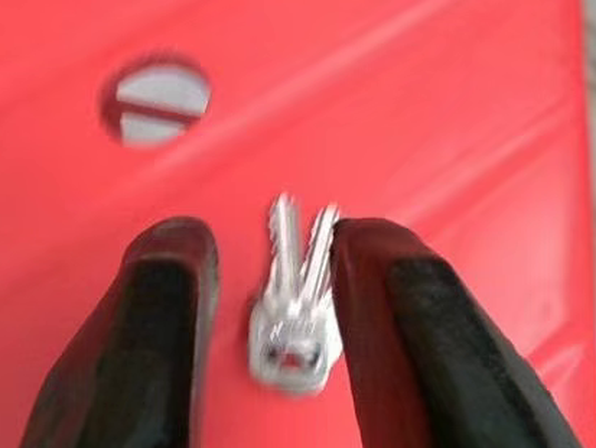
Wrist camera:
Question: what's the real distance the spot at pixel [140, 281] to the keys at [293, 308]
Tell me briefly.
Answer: My estimate is 0.071m.

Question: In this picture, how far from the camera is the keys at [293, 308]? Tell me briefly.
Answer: I'd say 0.137m.

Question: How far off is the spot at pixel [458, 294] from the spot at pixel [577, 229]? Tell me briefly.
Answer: Just about 0.103m.

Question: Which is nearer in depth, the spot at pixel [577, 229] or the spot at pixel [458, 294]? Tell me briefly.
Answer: The spot at pixel [458, 294] is nearer.

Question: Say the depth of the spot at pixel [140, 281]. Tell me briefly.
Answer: The depth is 0.069m.

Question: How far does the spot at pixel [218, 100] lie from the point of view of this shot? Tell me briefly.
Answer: Estimated at 0.156m.

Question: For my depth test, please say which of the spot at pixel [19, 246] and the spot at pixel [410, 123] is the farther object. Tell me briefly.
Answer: the spot at pixel [410, 123]

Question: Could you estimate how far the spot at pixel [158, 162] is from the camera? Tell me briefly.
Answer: Approximately 0.150m.

